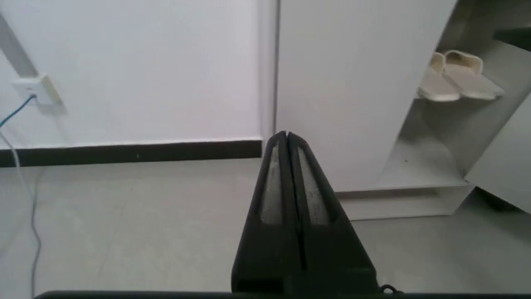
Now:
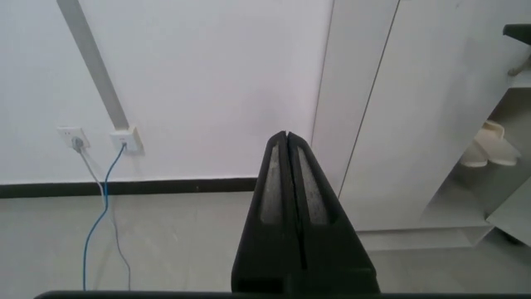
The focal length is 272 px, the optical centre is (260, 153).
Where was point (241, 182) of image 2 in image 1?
[189, 148]
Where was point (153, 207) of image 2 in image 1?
[82, 178]
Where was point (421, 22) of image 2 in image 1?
out of view
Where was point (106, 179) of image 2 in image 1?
[24, 146]
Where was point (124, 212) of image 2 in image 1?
[47, 184]
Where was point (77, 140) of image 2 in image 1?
out of view
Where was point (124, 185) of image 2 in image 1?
[49, 153]
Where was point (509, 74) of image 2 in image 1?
out of view
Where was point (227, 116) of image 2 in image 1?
[155, 59]
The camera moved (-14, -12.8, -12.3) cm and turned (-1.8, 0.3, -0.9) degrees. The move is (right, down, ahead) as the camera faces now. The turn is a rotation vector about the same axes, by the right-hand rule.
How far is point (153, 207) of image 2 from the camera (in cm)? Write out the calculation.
Same point in image 1: (82, 178)
Lens distortion: small
Corrected for the turn = (82, 178) rotated by (1.8, -0.3, 0.9) degrees = (80, 167)
Shift in x = 80 - 153 = -73 px
Pixels from centre = 80 - 260 = -180 px
Depth = (focal length * move right - pixels from centre * move ahead) / shift = (272 * (-14) - (-180) * (-12.3)) / (-73) = (-3808 - 2214) / (-73) = -6022 / (-73) = 82.5 cm
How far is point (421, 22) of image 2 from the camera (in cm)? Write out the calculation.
Same point in image 1: out of view, so can't triangulate
Depth by eye ~ 32.6 cm
